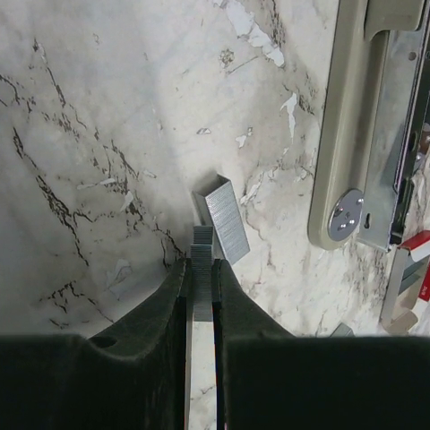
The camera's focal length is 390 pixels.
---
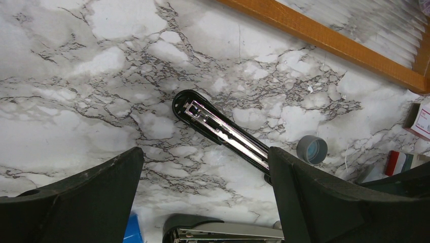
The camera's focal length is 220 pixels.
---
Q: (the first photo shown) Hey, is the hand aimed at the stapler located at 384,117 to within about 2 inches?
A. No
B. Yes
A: A. No
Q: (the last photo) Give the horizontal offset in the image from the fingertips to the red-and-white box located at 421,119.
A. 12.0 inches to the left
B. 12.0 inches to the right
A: B. 12.0 inches to the right
